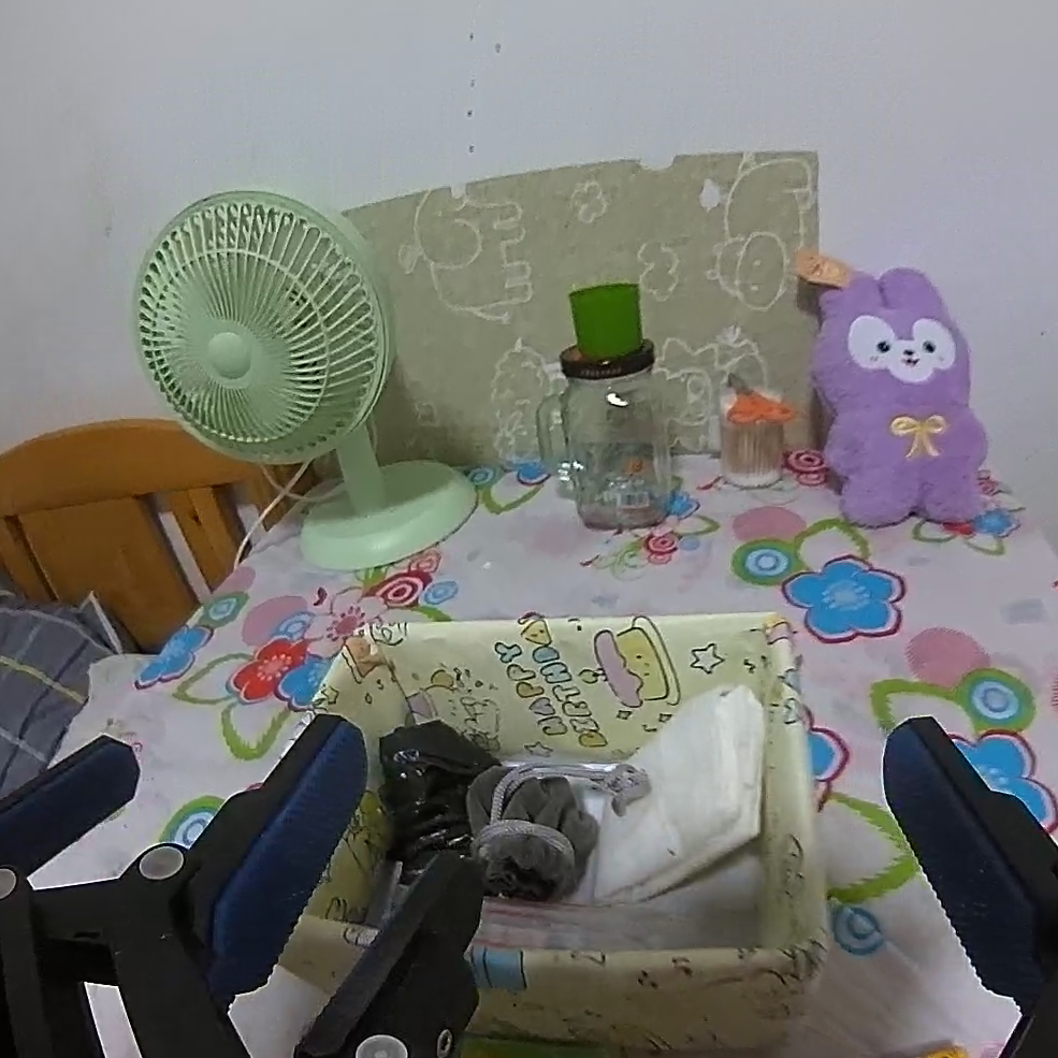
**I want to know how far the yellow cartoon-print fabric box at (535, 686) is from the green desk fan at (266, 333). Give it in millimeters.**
295 millimeters.

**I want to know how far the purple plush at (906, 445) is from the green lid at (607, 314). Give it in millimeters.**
241 millimeters.

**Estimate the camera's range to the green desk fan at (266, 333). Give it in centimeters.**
37.8 centimeters.

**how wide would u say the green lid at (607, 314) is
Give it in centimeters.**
4.7 centimeters.

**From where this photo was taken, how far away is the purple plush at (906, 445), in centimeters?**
46.3 centimeters.

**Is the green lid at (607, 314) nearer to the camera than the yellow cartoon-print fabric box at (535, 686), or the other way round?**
The yellow cartoon-print fabric box.

